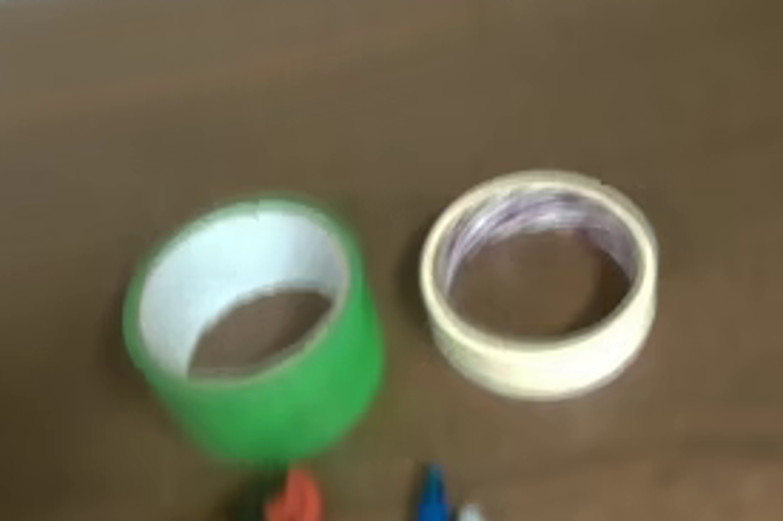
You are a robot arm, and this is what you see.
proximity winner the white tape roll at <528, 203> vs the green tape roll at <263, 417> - the green tape roll
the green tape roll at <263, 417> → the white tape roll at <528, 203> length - 14.3 centimetres
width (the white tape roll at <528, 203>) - 8.9 centimetres
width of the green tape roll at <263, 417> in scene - 8.3 centimetres
